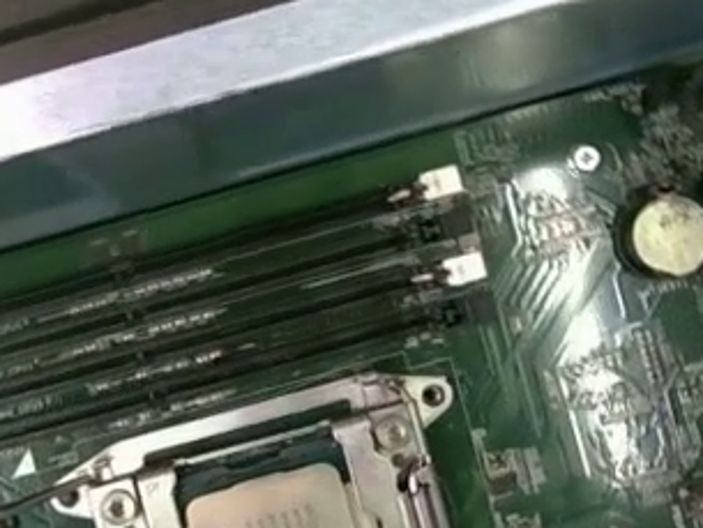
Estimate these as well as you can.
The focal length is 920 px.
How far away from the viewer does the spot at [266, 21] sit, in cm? 7.9
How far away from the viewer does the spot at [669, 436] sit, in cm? 24.0
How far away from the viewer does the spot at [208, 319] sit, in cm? 22.4
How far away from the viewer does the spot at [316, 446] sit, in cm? 22.3
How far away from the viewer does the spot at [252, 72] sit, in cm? 7.9
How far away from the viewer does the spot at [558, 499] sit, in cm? 23.5
